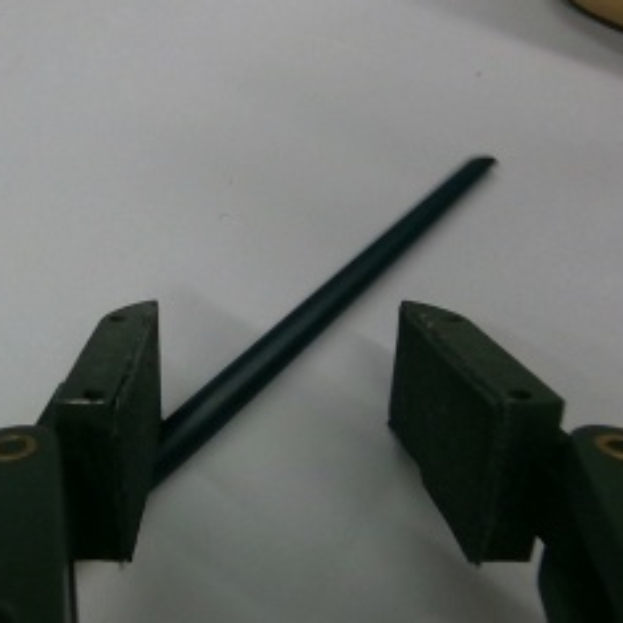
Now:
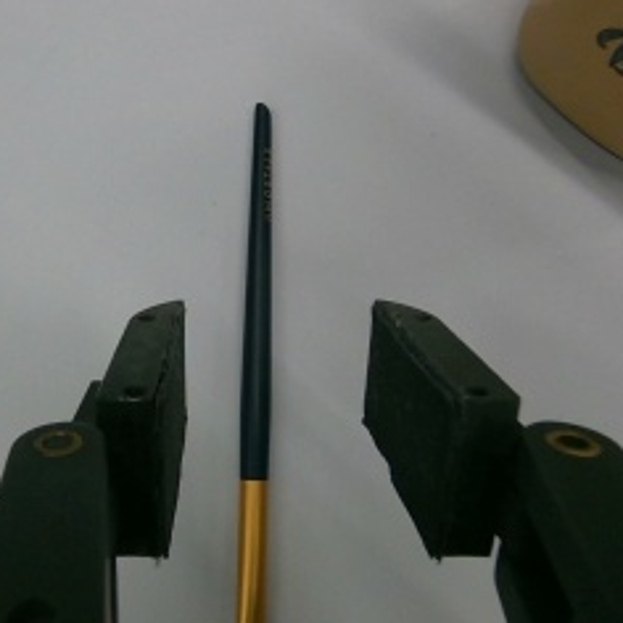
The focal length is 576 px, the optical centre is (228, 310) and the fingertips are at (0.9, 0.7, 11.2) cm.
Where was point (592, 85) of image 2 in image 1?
out of view
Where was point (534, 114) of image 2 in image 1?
[590, 37]
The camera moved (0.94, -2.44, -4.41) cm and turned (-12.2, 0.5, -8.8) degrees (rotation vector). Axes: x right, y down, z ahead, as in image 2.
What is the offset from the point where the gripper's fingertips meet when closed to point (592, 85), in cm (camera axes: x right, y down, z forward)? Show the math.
Match in image 1: out of view, so can't triangulate
Depth ≈ 15.3 cm
Right of the camera ≈ 9.8 cm
Down from the camera ≈ -6.1 cm
From the fingertips = (right, down, depth) − fingertips = (9.8, -6.1, 15.3) − (0.9, 0.7, 11.2) = (8.9, -6.8, 4.1) cm
If I closed now, would that point be between the fingertips? no
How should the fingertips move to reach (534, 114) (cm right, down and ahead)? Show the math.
Match in image 1: (590, 37)
Lens distortion: small
Without the rotation = (590, 37) rotated by (12.2, -0.5, 8.8) degrees = (680, -60)
Shift in y = -60 − 114 = -174 px
Pixels from centre = -60 − 310 = -370 px
Depth = (focal length × move down − pixels from centre × move ahead) / shift = (576 × (-2.44) − (-370) × (-4.41)) / (-174) = (-1405.44 − 1631.7) / (-174) = -3037.14 / (-174) = 17.5 cm
Right of the camera = (x − centre x) × depth / focal length = (534 − 228) × 17.5 / 576 = 9.3 cm
Down from the camera = (y − centre y) × depth / focal length = (114 − 310) × 17.5 / 576 = -6.0 cm
From the fingertips = (right, down, depth) − fingertips = (9.3, -6.0, 17.5) − (0.9, 0.7, 11.2) = (8.4, -6.7, 6.3) cm
If I closed now, would that point be between the fingertips? no
